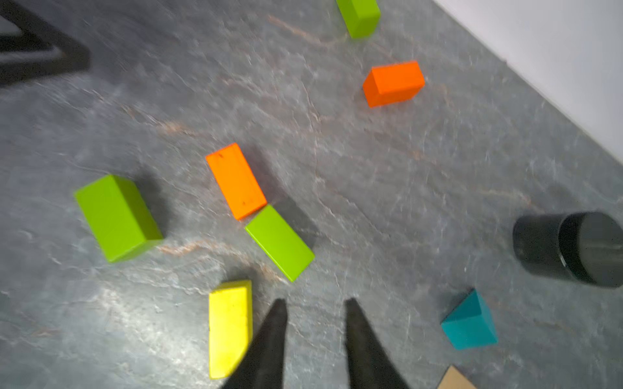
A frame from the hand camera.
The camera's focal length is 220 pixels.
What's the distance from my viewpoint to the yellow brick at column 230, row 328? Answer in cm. 18 cm
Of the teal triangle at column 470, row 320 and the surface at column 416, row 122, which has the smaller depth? the teal triangle at column 470, row 320
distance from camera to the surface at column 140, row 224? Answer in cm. 18 cm
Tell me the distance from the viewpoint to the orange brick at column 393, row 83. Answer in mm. 252 mm
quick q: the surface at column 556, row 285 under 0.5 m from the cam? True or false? true
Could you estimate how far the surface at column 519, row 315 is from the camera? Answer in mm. 257 mm
